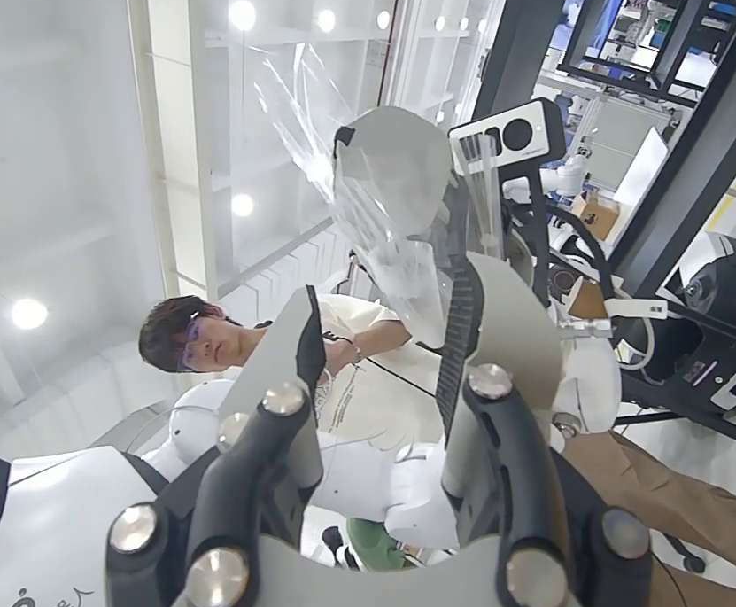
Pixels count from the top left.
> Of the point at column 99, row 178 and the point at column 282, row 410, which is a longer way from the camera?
point at column 99, row 178
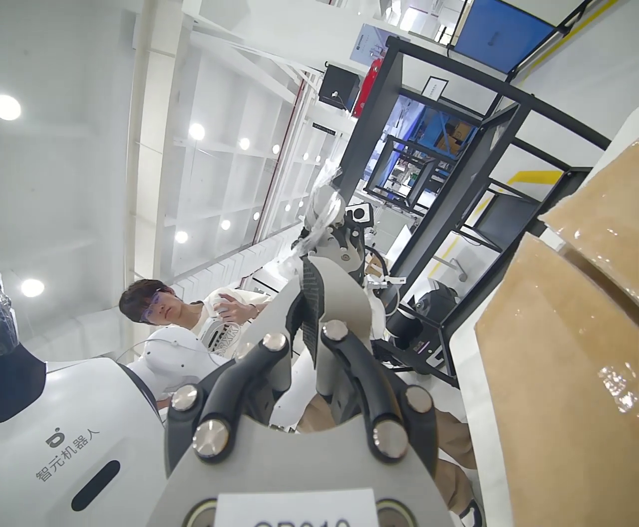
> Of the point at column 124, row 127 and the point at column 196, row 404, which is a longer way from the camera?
point at column 124, row 127
